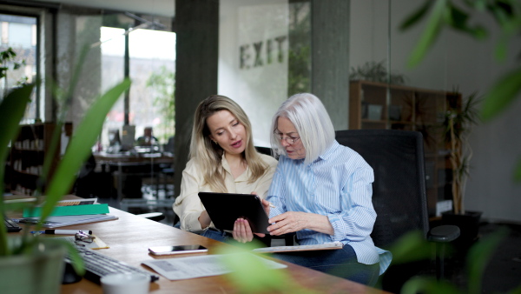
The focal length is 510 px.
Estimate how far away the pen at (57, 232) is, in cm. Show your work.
Opposite edges: (31, 231), (92, 232)
Real size across the line of sight ≈ 21.1 cm
Apparent size = √((92 - 31)² + (232 - 231)²) = 61 px
Distance = focal length × real size / apparent size = 510 × 21.1 / 61 = 176.4 cm
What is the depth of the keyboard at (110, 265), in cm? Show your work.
Opposite edges: (75, 246), (158, 279)
Real size across the line of sight ≈ 20.9 cm
Apparent size = √((158 - 75)² + (279 - 246)²) = 89 px
Distance = focal length × real size / apparent size = 510 × 20.9 / 89 = 119.8 cm
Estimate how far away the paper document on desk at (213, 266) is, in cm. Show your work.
Opposite edges: (141, 263), (285, 267)
Real size across the line of sight ≈ 35.5 cm
Apparent size = √((285 - 141)² + (267 - 263)²) = 144 px
Distance = focal length × real size / apparent size = 510 × 35.5 / 144 = 125.7 cm
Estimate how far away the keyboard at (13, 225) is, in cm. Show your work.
Opposite edges: (4, 219), (22, 229)
Real size across the line of sight ≈ 7.1 cm
Apparent size = √((22 - 4)² + (229 - 219)²) = 21 px
Distance = focal length × real size / apparent size = 510 × 7.1 / 21 = 172.4 cm
